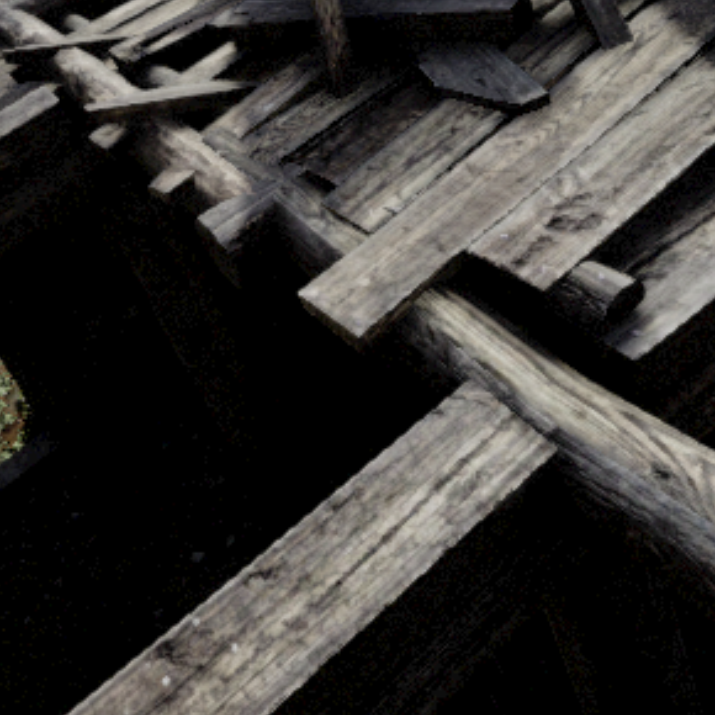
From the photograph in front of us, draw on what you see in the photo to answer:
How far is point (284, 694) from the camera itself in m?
2.47

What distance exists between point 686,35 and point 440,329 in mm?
1882

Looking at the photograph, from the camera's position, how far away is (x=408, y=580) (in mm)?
2609

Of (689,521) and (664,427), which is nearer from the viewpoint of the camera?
(689,521)

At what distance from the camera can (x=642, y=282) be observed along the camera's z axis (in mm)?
3133

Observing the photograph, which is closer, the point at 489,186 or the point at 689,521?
the point at 689,521

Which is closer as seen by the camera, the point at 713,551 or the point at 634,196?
the point at 713,551

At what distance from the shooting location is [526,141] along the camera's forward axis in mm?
3538

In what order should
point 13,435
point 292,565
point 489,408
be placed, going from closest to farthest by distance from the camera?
point 292,565, point 489,408, point 13,435

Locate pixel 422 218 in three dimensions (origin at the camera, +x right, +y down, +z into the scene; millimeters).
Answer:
(272, -609, 3416)

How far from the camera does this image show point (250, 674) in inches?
99.0

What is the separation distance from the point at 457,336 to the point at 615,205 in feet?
2.61

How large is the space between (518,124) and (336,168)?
856 millimetres

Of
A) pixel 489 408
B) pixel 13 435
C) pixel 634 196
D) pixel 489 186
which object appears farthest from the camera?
pixel 13 435

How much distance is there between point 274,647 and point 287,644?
4 cm

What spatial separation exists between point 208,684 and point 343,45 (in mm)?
3089

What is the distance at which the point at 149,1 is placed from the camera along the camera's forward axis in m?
6.26

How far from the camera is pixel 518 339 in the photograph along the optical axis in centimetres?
307

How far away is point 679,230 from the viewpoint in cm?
324

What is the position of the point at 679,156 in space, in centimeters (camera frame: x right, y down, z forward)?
(124, -81, 327)

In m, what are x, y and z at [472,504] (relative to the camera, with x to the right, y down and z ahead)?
(0.34, 0.43, 2.72)

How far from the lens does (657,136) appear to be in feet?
11.1

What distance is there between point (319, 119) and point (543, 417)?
6.81 feet
